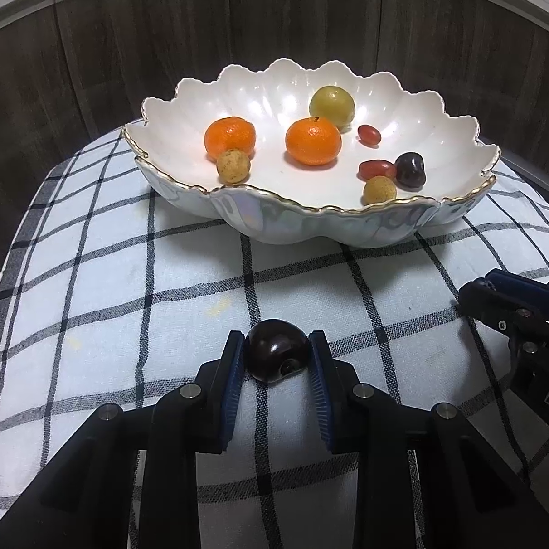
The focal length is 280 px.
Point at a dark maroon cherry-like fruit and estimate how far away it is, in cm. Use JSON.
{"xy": [276, 357], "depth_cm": 10.8}
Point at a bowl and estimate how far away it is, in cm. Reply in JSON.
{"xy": [171, 109], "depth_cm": 20.8}
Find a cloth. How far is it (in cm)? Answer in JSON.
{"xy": [97, 277], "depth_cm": 15.7}
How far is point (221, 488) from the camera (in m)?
0.09
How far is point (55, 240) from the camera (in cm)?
17.8
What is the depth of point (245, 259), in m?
0.17
